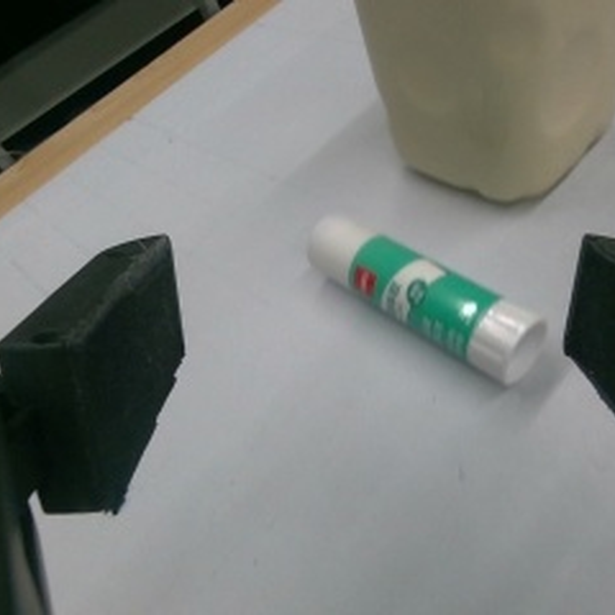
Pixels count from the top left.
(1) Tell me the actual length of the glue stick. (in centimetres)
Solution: I'd guess 10 centimeters.
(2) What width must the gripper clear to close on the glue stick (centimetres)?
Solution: The glue stick: about 2 centimeters.
